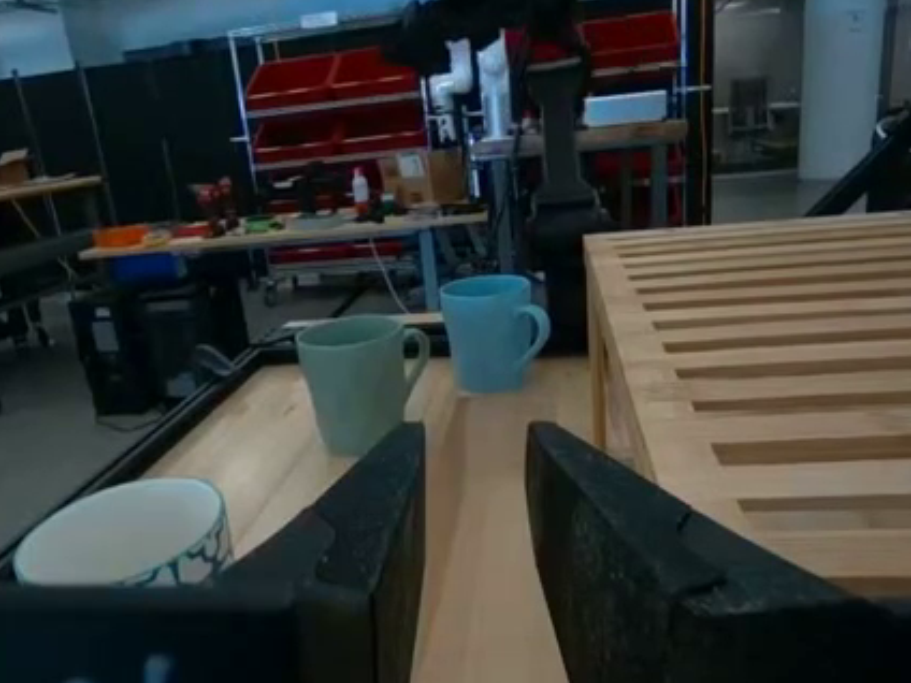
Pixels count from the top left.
The blue mug seen at <493, 318> less wide than 0.2 meters? Yes or no? Answer: Yes
How far is the blue mug seen at <493, 318> from where the picture was taken? Answer: Depth: 0.637 meters.
